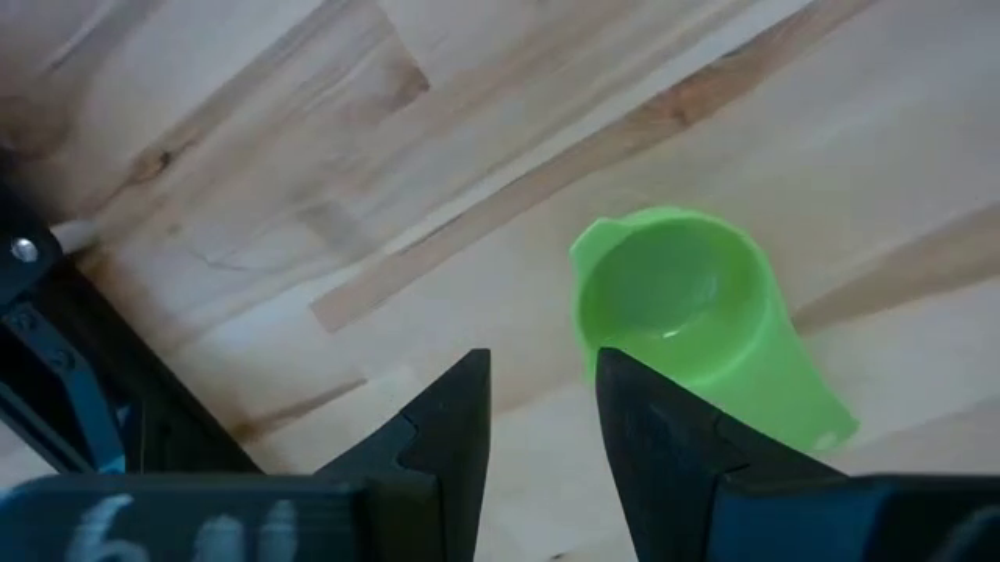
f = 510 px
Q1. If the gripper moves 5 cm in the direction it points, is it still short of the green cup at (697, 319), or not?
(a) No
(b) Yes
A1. (b) Yes

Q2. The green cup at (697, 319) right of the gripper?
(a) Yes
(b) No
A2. (a) Yes

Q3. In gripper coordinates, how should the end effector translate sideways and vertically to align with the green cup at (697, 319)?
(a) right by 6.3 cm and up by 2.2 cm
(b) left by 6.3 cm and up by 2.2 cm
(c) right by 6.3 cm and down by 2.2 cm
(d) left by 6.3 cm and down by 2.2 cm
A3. (c) right by 6.3 cm and down by 2.2 cm

